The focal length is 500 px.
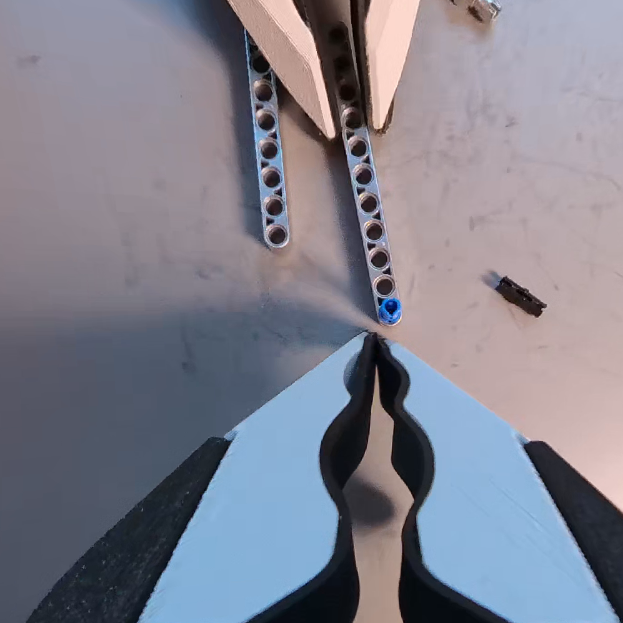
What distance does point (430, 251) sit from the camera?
15.8 cm

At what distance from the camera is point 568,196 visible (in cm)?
15.6

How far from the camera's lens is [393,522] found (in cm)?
14.6

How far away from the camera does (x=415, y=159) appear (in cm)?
16.2

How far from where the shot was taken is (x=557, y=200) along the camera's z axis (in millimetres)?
156

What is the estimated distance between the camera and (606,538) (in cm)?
6.6

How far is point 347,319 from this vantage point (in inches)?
6.18

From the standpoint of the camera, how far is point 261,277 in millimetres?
161

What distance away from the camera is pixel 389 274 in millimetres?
154
